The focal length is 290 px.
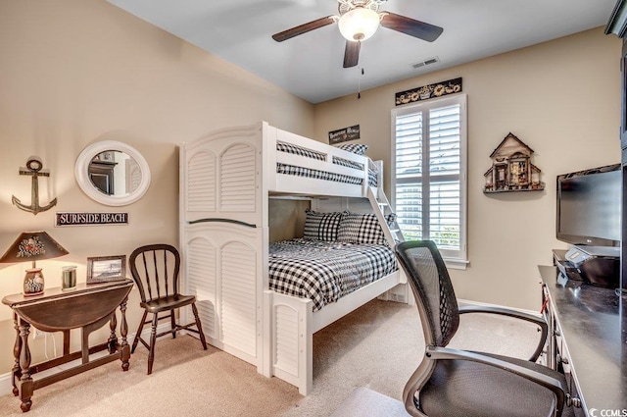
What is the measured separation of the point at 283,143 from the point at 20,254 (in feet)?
5.84

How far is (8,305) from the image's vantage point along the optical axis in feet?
5.64

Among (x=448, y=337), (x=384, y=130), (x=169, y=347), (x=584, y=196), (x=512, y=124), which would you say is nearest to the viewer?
(x=448, y=337)

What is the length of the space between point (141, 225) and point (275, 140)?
1425mm

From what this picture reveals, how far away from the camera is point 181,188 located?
2738 mm

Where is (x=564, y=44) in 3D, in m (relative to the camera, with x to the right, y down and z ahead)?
(2.41, -1.57, 2.79)

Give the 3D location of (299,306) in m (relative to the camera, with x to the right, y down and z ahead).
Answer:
(-0.09, 0.65, 1.93)

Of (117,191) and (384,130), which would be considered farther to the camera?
(384,130)

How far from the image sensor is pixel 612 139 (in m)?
2.58

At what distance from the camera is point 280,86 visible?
13.0ft

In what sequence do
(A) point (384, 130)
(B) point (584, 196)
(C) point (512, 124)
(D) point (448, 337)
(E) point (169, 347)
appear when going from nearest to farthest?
(D) point (448, 337) → (B) point (584, 196) → (E) point (169, 347) → (C) point (512, 124) → (A) point (384, 130)

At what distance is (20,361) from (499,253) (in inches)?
160

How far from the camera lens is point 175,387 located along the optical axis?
1.92m

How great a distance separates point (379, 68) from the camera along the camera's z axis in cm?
338

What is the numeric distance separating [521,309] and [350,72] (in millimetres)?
3223

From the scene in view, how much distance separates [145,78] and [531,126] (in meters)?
3.73

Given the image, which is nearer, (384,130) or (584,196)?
(584,196)

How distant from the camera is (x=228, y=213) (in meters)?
2.33

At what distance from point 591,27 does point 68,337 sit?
4.95m

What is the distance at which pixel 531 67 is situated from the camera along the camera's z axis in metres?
2.96

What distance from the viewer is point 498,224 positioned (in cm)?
315

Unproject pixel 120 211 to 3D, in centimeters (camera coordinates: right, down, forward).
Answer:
(-159, 2, 241)

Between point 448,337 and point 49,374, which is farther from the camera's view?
point 49,374
